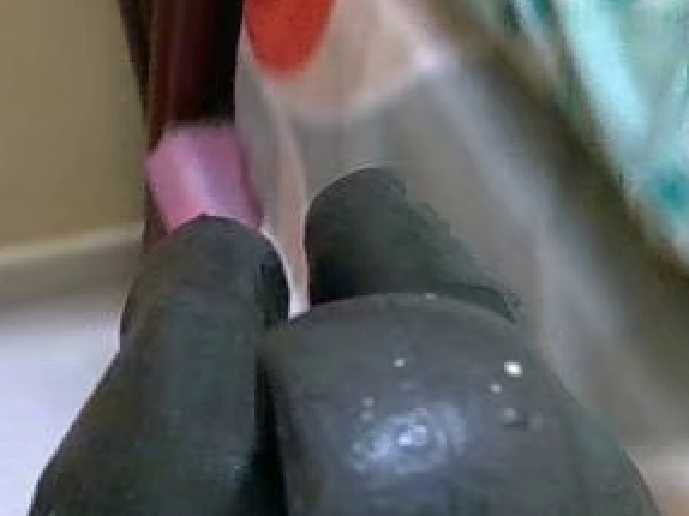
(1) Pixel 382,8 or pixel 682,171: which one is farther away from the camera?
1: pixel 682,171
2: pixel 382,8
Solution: 2
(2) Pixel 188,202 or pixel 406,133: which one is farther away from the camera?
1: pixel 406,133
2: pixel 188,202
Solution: 2
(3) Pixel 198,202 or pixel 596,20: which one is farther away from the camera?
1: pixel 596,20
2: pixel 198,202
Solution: 2
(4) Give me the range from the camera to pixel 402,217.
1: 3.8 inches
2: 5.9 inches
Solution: 1
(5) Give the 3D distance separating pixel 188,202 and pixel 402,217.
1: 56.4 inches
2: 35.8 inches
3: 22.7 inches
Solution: 3
